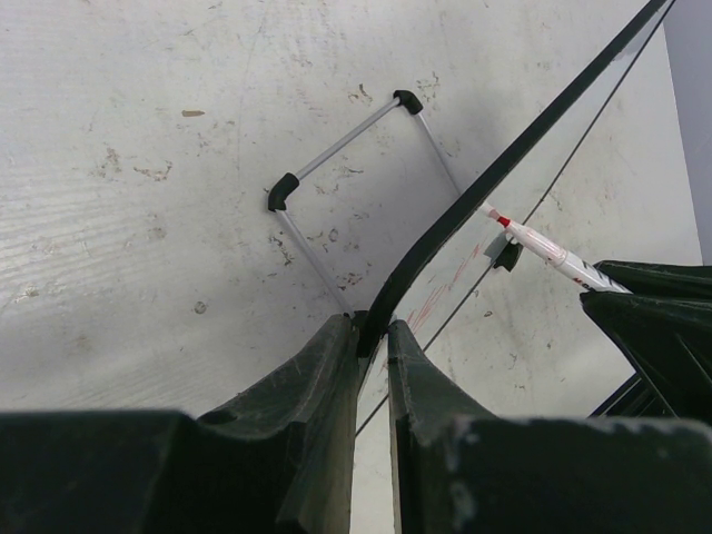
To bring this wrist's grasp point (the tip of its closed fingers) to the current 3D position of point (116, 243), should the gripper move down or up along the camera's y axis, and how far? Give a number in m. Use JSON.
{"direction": "up", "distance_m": 0.031}

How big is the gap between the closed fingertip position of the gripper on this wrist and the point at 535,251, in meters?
0.098

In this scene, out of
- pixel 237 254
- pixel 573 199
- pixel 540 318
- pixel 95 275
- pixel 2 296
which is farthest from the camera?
pixel 573 199

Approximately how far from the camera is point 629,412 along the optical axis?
52.6 cm

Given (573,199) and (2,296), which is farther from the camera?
(573,199)

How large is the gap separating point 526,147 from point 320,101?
0.206 meters

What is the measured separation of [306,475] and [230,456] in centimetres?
2.3

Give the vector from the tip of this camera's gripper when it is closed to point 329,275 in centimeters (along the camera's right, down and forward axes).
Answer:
(-2.1, -1.3, 17.2)

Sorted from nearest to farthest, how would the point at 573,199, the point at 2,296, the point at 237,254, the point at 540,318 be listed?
the point at 2,296
the point at 237,254
the point at 540,318
the point at 573,199

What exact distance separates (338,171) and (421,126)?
0.091 m

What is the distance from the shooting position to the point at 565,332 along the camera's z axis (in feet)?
1.567

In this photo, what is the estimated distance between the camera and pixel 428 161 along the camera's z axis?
381 millimetres

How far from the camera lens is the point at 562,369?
18.54 inches

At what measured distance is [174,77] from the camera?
0.273 metres

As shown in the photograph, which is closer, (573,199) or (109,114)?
(109,114)

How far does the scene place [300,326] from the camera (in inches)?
12.09

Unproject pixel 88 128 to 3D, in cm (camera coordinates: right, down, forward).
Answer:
(-13.3, -6.9, 24.7)

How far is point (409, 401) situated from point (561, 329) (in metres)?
0.443

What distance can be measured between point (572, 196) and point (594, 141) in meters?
0.088

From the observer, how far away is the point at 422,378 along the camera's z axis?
0.092 metres

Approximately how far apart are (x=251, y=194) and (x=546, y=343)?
12.62 inches

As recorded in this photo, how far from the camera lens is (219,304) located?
279 millimetres

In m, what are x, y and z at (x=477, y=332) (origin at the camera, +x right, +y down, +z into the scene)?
(0.104, 0.055, 0.403)

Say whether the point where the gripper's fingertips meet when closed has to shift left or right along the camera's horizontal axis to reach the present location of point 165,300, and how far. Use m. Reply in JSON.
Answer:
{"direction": "left", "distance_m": 0.106}

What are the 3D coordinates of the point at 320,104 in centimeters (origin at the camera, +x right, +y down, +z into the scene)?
(-2.3, -10.9, 32.7)

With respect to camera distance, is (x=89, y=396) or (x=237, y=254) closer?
(x=89, y=396)

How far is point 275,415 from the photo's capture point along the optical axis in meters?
0.075
